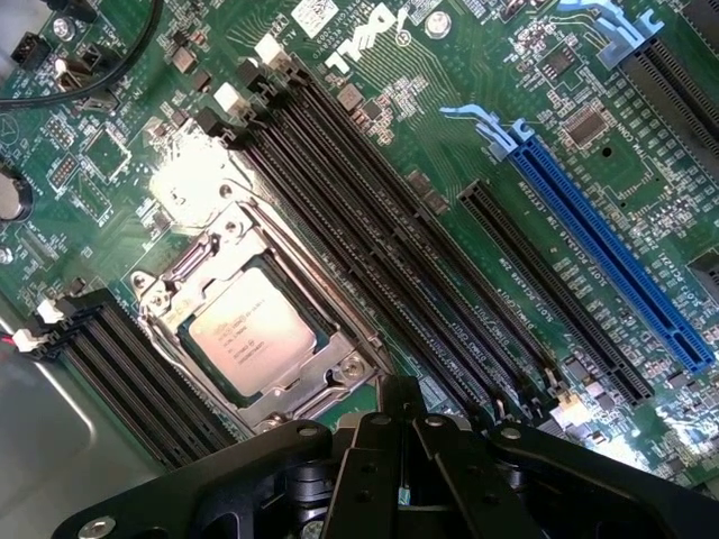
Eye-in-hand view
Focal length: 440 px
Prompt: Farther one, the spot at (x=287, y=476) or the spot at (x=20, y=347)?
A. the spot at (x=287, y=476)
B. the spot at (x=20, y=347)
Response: B

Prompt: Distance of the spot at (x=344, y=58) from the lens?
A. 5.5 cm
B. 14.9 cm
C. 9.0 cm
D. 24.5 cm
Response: B

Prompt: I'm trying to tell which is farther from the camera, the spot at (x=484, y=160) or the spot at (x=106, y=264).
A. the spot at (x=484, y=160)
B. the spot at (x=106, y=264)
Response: B

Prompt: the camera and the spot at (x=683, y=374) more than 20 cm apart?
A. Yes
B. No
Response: B

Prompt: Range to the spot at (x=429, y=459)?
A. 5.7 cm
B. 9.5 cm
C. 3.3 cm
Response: B

